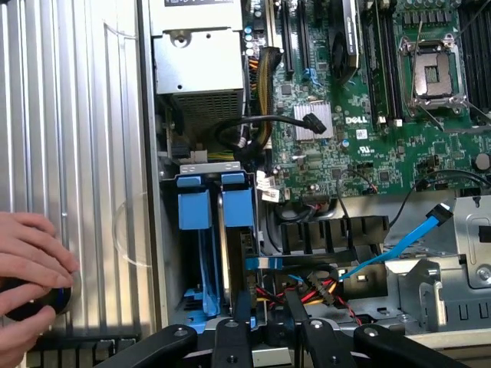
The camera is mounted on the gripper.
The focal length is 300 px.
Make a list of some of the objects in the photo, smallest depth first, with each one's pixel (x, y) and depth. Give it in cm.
black power cable: [310, 122], 29.6 cm
black cooling fan: [344, 31], 30.5 cm
black power cable: [309, 211], 34.9 cm
silver heat sink: [322, 110], 35.6 cm
black power cable: [472, 176], 36.8 cm
green motherboard: [377, 131], 36.8 cm
metal CPU socket: [433, 77], 37.3 cm
corrugated metal panel: [71, 148], 38.3 cm

